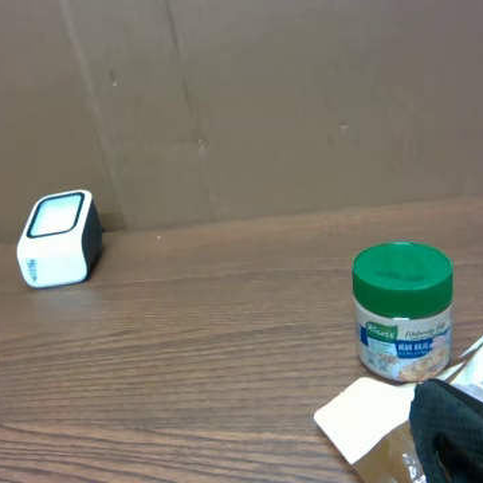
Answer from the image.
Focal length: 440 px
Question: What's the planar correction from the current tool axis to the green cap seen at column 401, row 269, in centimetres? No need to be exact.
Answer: right: 13; down: 7

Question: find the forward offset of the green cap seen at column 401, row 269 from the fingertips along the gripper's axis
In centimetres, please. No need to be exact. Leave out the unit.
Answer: 19

